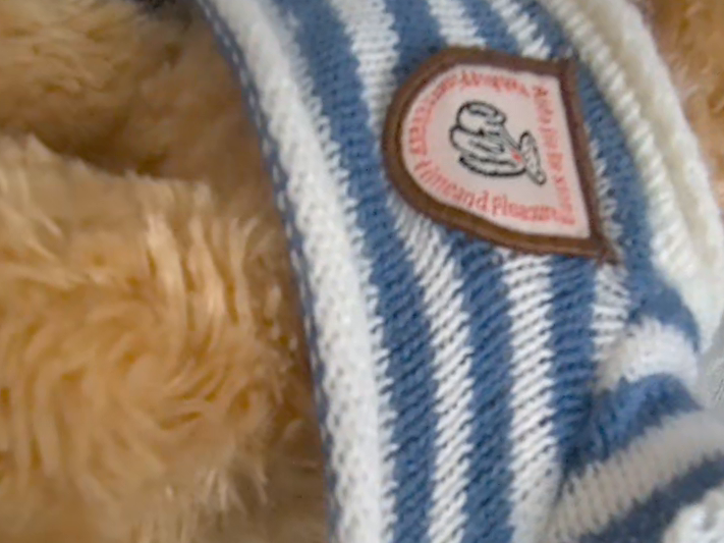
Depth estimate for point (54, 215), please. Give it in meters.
0.085
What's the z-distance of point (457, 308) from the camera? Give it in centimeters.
9.5
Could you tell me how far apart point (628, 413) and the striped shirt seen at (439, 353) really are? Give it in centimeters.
3.4
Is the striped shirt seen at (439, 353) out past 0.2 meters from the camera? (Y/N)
N
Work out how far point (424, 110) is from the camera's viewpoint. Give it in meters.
0.107
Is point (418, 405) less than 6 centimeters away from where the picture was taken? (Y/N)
N
